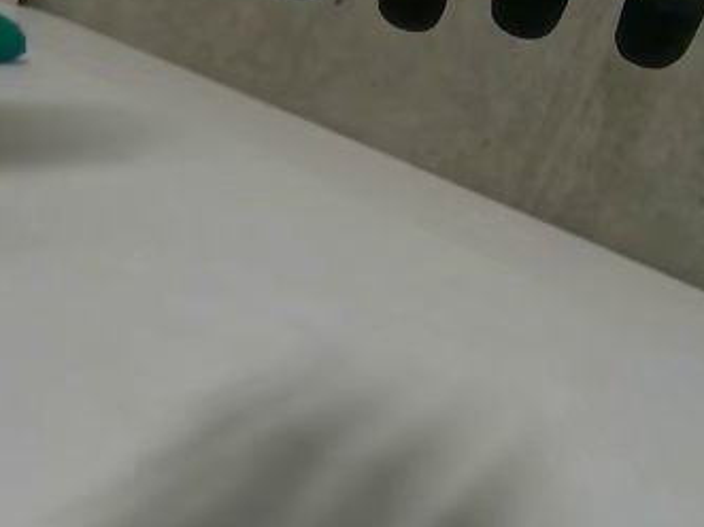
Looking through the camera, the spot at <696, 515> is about 11.7 inches away.
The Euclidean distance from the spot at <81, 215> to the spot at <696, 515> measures 10.6 inches.
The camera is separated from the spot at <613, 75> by 24.5 inches.
